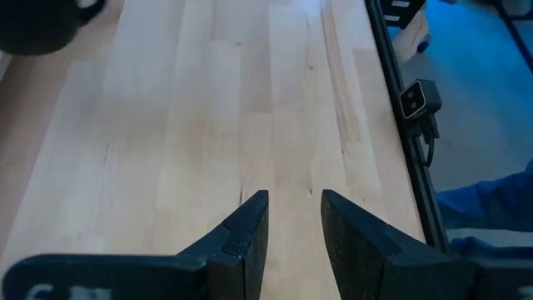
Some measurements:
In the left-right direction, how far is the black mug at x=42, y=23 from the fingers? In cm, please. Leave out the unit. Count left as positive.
21.5
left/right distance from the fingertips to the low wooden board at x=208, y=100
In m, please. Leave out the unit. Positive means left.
0.096
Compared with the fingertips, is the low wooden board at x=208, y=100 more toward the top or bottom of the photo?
top
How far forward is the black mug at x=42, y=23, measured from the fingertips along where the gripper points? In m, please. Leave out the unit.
0.168
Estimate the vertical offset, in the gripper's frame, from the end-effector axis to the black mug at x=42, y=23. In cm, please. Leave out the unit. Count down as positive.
-8.3
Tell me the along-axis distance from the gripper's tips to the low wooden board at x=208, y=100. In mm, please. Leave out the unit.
286
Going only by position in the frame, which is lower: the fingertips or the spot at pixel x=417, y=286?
the spot at pixel x=417, y=286
